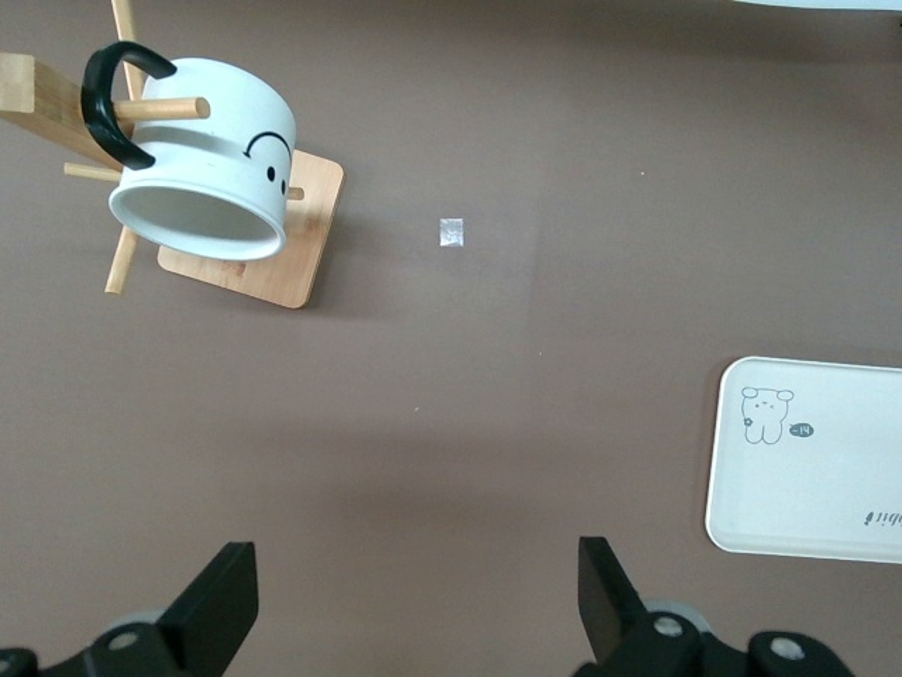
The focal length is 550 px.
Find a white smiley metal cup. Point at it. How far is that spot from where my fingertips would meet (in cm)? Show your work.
Where the fingertips would meet: at (421, 551), depth ~ 16.4 cm
White smiley metal cup: at (202, 191), depth ~ 28.3 cm
Forward = object depth - fingertip depth = 28.3 - 16.4 = 11.9 cm
Right of the fingertips ~ -12.2 cm
Down from the fingertips ~ -14.2 cm
Total distance = sqrt(forward**2 + right**2 + down**2) = sqrt(11.9**2 + (-12.2)**2 + (-14.2)**2) = 22.2 cm
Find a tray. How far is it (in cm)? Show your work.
Pixel: (806, 464)
Edges: (802, 556), (815, 362)
Apparent span = sqrt((815 - 802)**2 + (556 - 362)**2) = 194 px
Real span ~ 22.0 cm
Distance = focal length * real span / apparent span = 550 * 22.0 / 194 = 62.4 cm
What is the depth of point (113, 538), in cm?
59.1
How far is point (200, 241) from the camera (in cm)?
36.2
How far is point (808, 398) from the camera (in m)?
0.606
